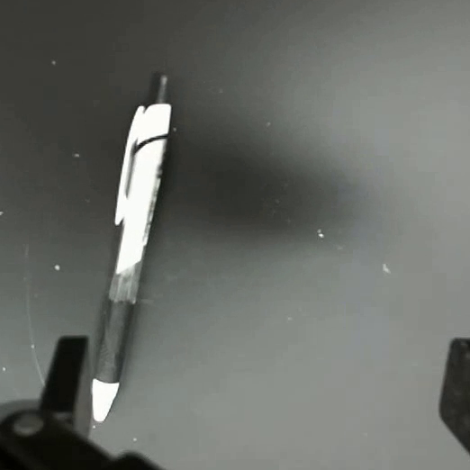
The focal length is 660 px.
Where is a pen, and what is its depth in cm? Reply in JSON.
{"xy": [146, 143], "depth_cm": 24.5}
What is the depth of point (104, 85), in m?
0.247
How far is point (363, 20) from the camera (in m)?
0.235
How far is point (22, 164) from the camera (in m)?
0.257
